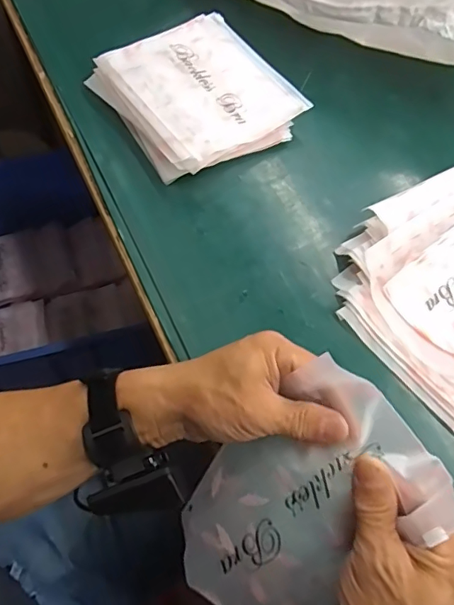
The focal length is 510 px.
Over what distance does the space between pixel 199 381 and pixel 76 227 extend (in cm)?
104.7

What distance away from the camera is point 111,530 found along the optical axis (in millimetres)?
547

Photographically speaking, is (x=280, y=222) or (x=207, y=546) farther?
(x=280, y=222)

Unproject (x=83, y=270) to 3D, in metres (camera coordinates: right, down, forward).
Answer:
(-0.360, -0.083, 1.256)

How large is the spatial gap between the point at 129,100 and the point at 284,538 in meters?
0.44

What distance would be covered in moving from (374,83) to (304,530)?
54.2 centimetres

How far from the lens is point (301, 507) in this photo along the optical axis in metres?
0.34

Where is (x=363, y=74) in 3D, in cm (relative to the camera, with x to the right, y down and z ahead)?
(17.7, -29.8, 64.6)

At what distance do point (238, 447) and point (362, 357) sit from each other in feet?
0.49

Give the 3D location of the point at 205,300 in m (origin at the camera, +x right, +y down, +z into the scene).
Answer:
(-0.020, -0.004, 0.469)

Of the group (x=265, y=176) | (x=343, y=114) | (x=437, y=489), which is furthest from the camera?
(x=343, y=114)

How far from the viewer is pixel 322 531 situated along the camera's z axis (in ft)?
1.13

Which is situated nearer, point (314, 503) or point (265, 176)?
point (314, 503)

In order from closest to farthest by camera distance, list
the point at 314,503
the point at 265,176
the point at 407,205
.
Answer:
the point at 314,503 → the point at 407,205 → the point at 265,176

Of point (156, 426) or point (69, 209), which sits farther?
point (69, 209)

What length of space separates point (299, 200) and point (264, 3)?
0.966 feet

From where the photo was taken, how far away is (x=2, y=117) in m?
1.47

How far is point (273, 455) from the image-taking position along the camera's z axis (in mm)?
360

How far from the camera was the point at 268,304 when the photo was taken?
473mm

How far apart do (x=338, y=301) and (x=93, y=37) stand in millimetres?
595

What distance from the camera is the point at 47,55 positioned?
2.510ft

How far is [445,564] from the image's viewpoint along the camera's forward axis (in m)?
0.30

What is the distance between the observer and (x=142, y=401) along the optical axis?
352 millimetres
